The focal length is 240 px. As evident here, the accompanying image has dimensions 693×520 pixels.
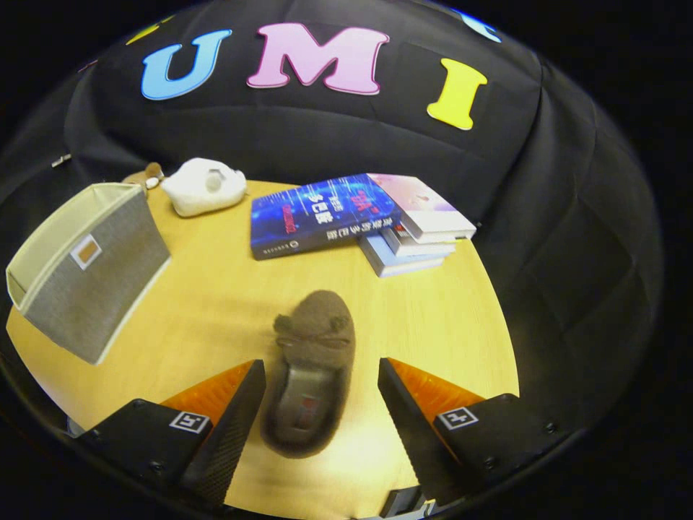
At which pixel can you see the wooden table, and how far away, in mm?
(202, 310), 294 mm

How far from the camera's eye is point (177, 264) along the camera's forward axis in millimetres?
349

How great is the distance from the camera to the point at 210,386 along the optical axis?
0.091m

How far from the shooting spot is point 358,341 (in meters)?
0.312

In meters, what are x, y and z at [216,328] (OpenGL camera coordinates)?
(-0.177, -0.108, -0.278)

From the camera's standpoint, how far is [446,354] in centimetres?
31.2

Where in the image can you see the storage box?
(86,271)

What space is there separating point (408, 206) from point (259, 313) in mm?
341

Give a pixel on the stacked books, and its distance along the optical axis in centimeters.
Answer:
(354,217), 39.8 centimeters

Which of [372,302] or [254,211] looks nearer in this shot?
[372,302]

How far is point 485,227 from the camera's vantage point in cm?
88.7

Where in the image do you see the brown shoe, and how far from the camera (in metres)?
(311,372), 0.200 metres

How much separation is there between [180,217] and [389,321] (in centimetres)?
51.0

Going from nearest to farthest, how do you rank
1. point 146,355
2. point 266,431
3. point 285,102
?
point 266,431
point 146,355
point 285,102

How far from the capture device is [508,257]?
0.785 m

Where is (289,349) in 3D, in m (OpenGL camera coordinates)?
(-0.055, -0.101, -0.214)

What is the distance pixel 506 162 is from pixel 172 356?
42.91 inches

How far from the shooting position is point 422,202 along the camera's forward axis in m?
0.465

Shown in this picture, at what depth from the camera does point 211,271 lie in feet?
1.164

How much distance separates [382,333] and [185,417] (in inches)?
11.90

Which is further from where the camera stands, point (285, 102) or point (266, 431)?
point (285, 102)
